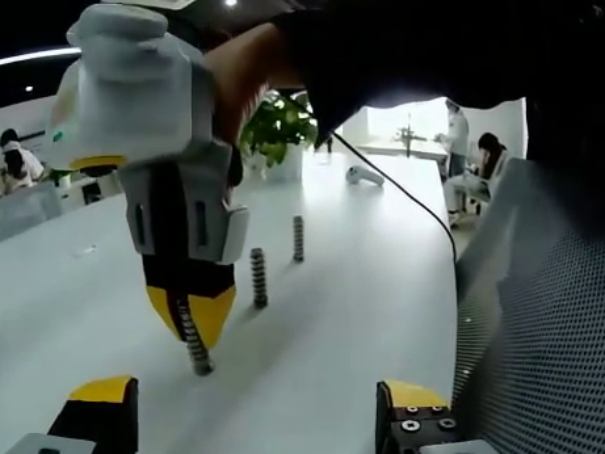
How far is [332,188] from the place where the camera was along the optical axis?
82.3cm

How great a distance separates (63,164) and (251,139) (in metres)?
0.840

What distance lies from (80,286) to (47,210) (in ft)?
2.870

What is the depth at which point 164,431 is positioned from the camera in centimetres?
12.6

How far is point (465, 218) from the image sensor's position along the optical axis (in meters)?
3.149

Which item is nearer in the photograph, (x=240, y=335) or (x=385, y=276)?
(x=240, y=335)

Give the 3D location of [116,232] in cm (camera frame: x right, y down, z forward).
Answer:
(-40.8, 0.4, 51.5)

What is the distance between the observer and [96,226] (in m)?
0.577

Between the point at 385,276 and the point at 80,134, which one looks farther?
the point at 385,276

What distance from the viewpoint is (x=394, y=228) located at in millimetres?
482

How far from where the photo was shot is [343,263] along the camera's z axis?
358 millimetres

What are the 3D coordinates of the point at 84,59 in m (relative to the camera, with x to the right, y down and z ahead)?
(-0.079, -0.069, 0.068)

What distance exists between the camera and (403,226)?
497 millimetres

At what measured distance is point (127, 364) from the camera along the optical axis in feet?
0.585

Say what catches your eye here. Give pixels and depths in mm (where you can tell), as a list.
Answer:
- table [21,324]
- spring [197,349]: 172 mm

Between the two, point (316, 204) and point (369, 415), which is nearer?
point (369, 415)

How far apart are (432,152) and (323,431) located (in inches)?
156.13

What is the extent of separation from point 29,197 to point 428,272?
1.310 meters
